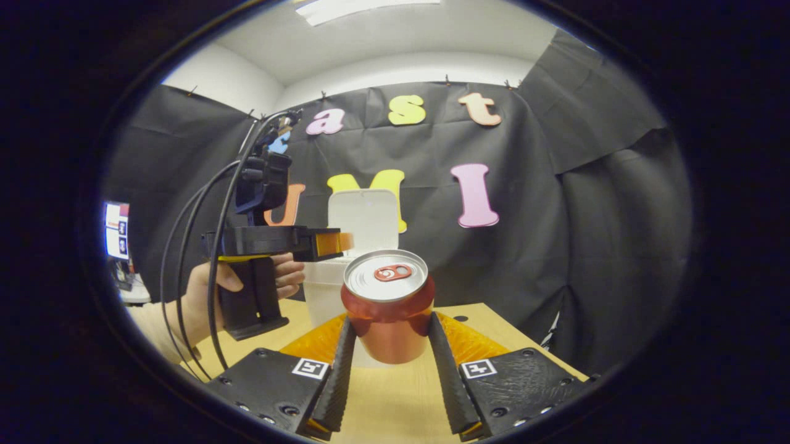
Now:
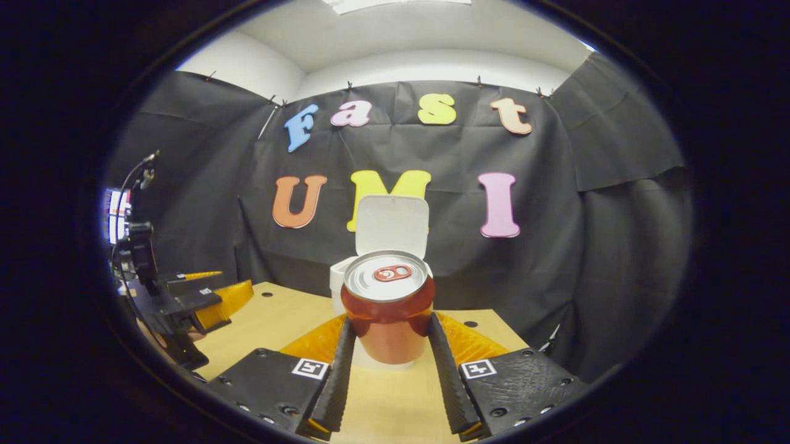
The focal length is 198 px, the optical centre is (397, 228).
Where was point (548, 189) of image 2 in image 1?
[524, 175]
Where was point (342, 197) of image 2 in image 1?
[320, 203]
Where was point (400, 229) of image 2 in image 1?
[372, 225]
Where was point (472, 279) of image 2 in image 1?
[457, 272]
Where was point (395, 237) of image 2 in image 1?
[368, 234]
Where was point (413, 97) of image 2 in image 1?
[384, 101]
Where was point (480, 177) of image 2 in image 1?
[453, 170]
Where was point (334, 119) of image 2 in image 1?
[310, 129]
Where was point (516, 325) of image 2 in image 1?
[512, 318]
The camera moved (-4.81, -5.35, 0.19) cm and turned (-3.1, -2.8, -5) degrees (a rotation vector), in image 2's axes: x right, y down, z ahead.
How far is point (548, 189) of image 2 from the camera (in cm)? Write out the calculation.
Same point in image 1: (524, 175)
Lens distortion: too large to triangulate
Depth by eye ≈ 64.5 cm
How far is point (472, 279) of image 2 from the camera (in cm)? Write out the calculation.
Same point in image 1: (457, 272)
Lens distortion: too large to triangulate
Depth by eye ≈ 75.1 cm
